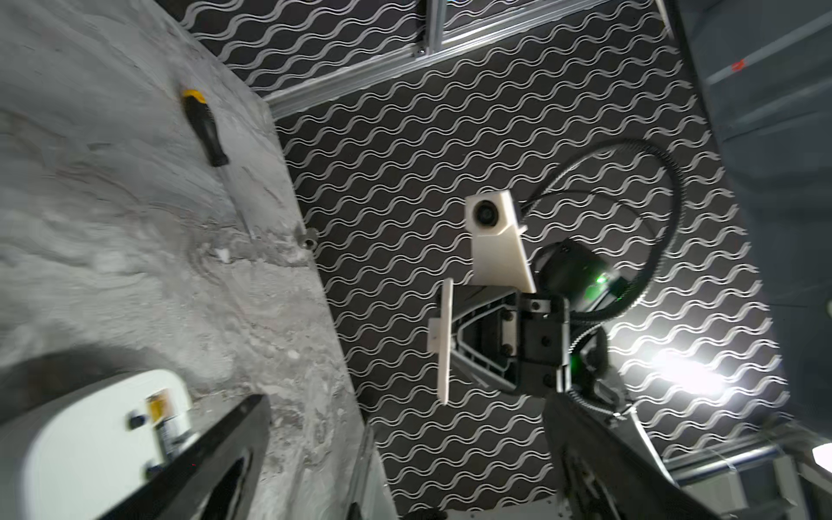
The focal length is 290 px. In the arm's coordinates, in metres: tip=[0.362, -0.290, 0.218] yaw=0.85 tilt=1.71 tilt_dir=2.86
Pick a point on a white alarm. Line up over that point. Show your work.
White alarm: pixel (81, 445)
Going straight down, the gripper lands: left of the image
Error right in the image ≈ -0.012 m, ignoring height (the point only appears right of the landing spot because of the viewpoint)
Error up in the image ≈ 0.048 m
Image right, in the arm's axes = (cos(yaw), sin(yaw)) = (cos(0.85), sin(0.85)) = (0.660, 0.751)
Image up, in the arm's axes = (-sin(yaw), cos(yaw)) = (-0.751, 0.660)
Move = error right · image right + error up · image up = -0.012 · (0.660, 0.751) + 0.048 · (-0.751, 0.660) = (-0.044, 0.023) m
Goal = tip + move = (0.362, -0.290) + (-0.044, 0.023) = (0.318, -0.267) m
Distance to move = √((-0.044)² + 0.023²) = 0.050 m
Lined up already (within 0.02 m)? 0.050 ≥ 0.02, so no
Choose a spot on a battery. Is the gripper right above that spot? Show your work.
Battery: pixel (161, 415)
Going straight down, the gripper lands: left of the image
Error right in the image ≈ -0.003 m
Error up in the image ≈ 0.089 m
Image right, in the arm's axes = (cos(yaw), sin(yaw)) = (cos(0.85), sin(0.85)) = (0.660, 0.751)
Image up, in the arm's axes = (-sin(yaw), cos(yaw)) = (-0.751, 0.660)
Move = error right · image right + error up · image up = -0.003 · (0.660, 0.751) + 0.089 · (-0.751, 0.660) = (-0.069, 0.056) m
Goal = tip + move = (0.362, -0.290) + (-0.069, 0.056) = (0.293, -0.234) m
Distance to move = √((-0.069)² + 0.056²) = 0.089 m
Lined up (within 0.02 m)? 0.089 ≥ 0.02, so no
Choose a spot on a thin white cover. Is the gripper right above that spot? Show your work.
Thin white cover: pixel (445, 342)
Going straight down, the gripper lands: left of the image
Error right in the image ≈ 0.009 m
Error up in the image ≈ 0.073 m
Image right, in the arm's axes = (cos(yaw), sin(yaw)) = (cos(0.85), sin(0.85)) = (0.660, 0.751)
Image up, in the arm's axes = (-sin(yaw), cos(yaw)) = (-0.751, 0.660)
Move = error right · image right + error up · image up = 0.009 · (0.660, 0.751) + 0.073 · (-0.751, 0.660) = (-0.049, 0.055) m
Goal = tip + move = (0.362, -0.290) + (-0.049, 0.055) = (0.313, -0.235) m
Distance to move = √((-0.049)² + 0.055²) = 0.074 m
Lined up (within 0.02 m)? 0.074 ≥ 0.02, so no
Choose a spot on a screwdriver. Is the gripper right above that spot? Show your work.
Screwdriver: pixel (205, 128)
Going straight down, the gripper lands: left of the image
Error right in the image ≈ -0.256 m, ignoring height (the point only appears right of the landing spot because of the viewpoint)
Error up in the image ≈ 0.263 m
Image right, in the arm's axes = (cos(yaw), sin(yaw)) = (cos(0.85), sin(0.85)) = (0.660, 0.751)
Image up, in the arm's axes = (-sin(yaw), cos(yaw)) = (-0.751, 0.660)
Move = error right · image right + error up · image up = -0.256 · (0.660, 0.751) + 0.263 · (-0.751, 0.660) = (-0.366, -0.019) m
Goal = tip + move = (0.362, -0.290) + (-0.366, -0.019) = (-0.004, -0.309) m
Distance to move = √((-0.366)² + (-0.019)²) = 0.366 m
Lined up (within 0.02 m)? 0.366 ≥ 0.02, so no
